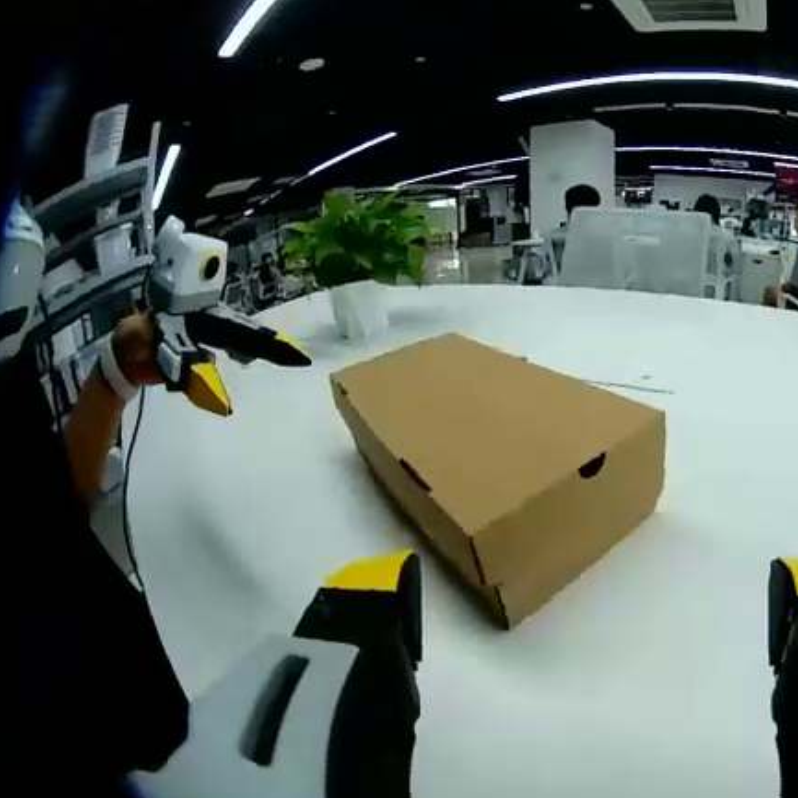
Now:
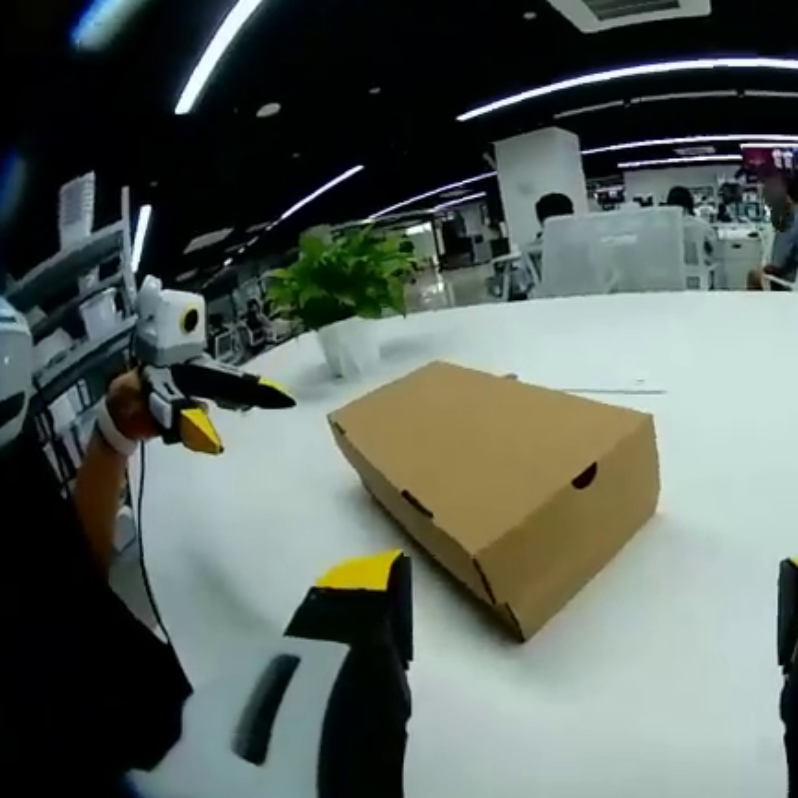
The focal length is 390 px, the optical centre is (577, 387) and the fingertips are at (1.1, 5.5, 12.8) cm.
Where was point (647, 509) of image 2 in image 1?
[650, 504]
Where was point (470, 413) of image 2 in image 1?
[480, 388]
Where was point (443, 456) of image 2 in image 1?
[447, 428]
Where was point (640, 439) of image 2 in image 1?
[650, 435]
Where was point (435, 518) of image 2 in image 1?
[433, 493]
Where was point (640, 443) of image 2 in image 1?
[649, 439]
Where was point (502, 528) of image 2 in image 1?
[501, 509]
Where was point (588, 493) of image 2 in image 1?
[593, 482]
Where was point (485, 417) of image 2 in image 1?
[495, 395]
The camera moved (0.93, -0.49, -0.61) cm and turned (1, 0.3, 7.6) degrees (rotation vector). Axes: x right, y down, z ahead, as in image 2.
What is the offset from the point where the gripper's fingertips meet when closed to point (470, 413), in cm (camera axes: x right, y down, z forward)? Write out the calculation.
In image 1: (480, 388)
Lens distortion: small
Without the rotation = (480, 388) rotated by (-1, -0.3, -7.6) degrees = (479, 408)
Parallax in x = 479 - 470 = 9 px, too small to triangulate
Estimated depth ≈ 30.4 cm
Right of the camera ≈ -8.5 cm
Down from the camera ≈ 2.1 cm
From the fingertips = (right, down, depth) - fingertips = (-8.5, 2.1, 30.4) - (1.1, 5.5, 12.8) = (-9.6, -3.4, 17.6) cm
Between the fingers? no
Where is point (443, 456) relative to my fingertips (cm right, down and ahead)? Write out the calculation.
In image 1: (447, 428)
Lens distortion: small
Without the rotation = (447, 428) rotated by (-1, -0.3, -7.6) degrees = (451, 452)
Parallax in x = 451 - 443 = 8 px, too small to triangulate
Estimated depth ≈ 25.2 cm
Right of the camera ≈ -9.1 cm
Down from the camera ≈ 4.7 cm
From the fingertips = (right, down, depth) - fingertips = (-9.1, 4.7, 25.2) - (1.1, 5.5, 12.8) = (-10.2, -0.8, 12.4) cm
Between the fingers? no
